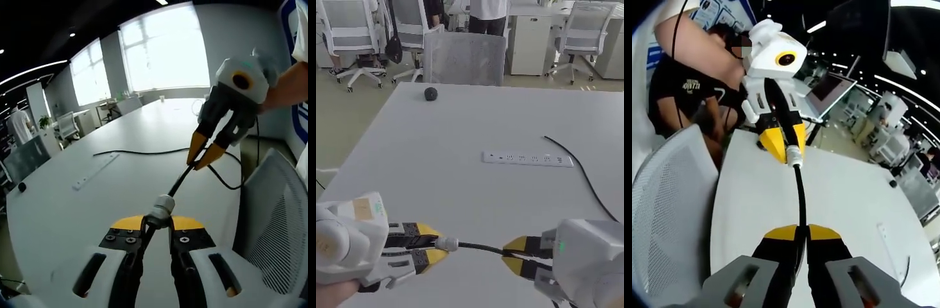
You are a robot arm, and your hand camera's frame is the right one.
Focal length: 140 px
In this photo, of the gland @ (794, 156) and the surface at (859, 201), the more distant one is the surface at (859, 201).
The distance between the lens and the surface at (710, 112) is 81.8 centimetres.
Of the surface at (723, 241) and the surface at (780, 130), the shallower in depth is the surface at (780, 130).
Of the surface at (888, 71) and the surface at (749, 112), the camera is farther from the surface at (888, 71).
